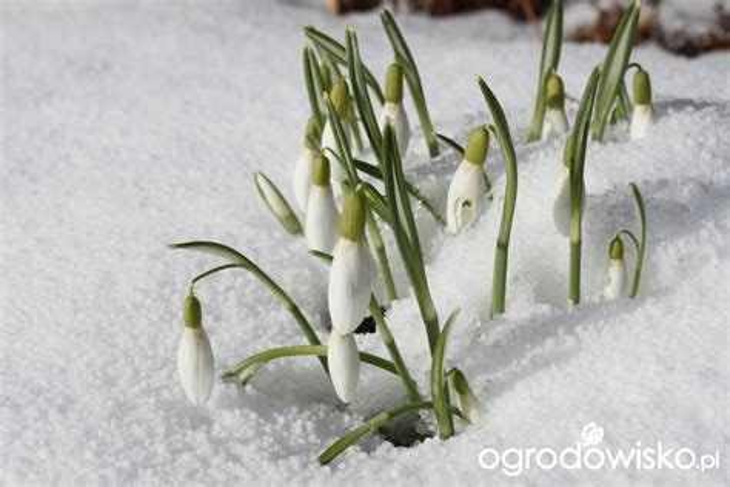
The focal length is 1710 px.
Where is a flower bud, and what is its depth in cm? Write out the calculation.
Pixel: (194, 355)
Opposite edges: (191, 295), (199, 404)
Span in the image = sqrt((199 - 191)^2 + (404 - 295)^2) = 109 px
True span ≈ 2.4 cm
Distance = focal length * true span / span in the image = 1710 * 2.4 / 109 = 37.7 cm
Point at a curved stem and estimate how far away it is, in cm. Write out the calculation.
Pixel: (294, 352)
Opposite edges: (224, 375), (391, 362)
Span in the image = sqrt((391 - 224)^2 + (375 - 362)^2) = 168 px
True span ≈ 3.9 cm
Distance = focal length * true span / span in the image = 1710 * 3.9 / 168 = 39.7 cm
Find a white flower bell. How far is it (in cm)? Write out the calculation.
Pixel: (350, 268)
Opposite edges: (345, 333), (354, 193)
Span in the image = sqrt((354 - 345)^2 + (333 - 193)^2) = 140 px
True span ≈ 2.9 cm
Distance = focal length * true span / span in the image = 1710 * 2.9 / 140 = 35.4 cm
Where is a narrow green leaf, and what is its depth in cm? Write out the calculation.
Pixel: (410, 79)
Opposite edges: (385, 10), (438, 154)
Span in the image = sqrt((438 - 385)^2 + (154 - 10)^2) = 153 px
True span ≈ 4.1 cm
Distance = focal length * true span / span in the image = 1710 * 4.1 / 153 = 45.8 cm
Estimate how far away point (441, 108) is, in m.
0.568
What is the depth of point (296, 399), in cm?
41.1
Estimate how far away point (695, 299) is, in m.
0.409
